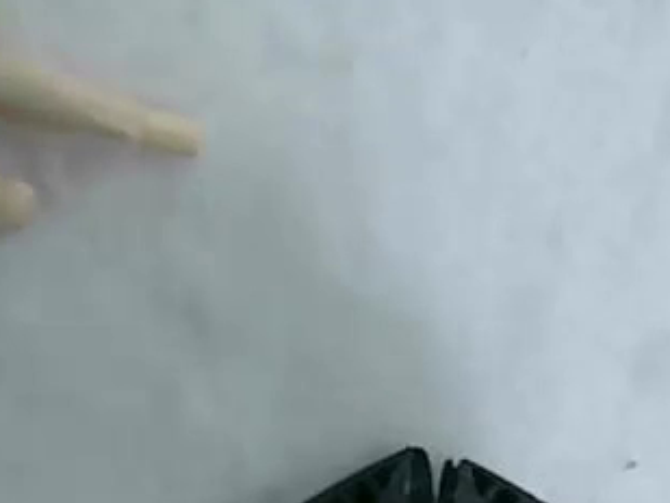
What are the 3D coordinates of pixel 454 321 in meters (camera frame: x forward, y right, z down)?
(0.144, 0.018, 0.010)

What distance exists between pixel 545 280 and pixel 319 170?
0.04m

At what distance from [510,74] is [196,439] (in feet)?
0.23

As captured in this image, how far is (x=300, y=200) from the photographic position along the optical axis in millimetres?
141

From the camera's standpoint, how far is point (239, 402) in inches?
5.65

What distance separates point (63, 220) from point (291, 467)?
0.153 feet

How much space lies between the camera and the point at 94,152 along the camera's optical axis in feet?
0.46

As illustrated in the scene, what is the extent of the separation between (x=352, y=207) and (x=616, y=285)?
0.04 m

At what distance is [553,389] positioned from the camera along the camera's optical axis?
0.478ft

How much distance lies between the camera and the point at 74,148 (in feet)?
0.46

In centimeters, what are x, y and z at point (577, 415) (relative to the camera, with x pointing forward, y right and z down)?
(14.6, 3.7, 2.5)

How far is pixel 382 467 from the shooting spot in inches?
4.96

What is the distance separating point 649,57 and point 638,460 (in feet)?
0.20

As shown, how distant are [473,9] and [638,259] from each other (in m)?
0.04

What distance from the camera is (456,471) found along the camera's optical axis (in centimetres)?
12.8

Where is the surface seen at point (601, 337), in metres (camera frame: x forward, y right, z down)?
(0.145, 0.041, 0.013)

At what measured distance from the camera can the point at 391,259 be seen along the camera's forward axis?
0.14 m

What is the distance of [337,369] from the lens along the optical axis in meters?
0.14
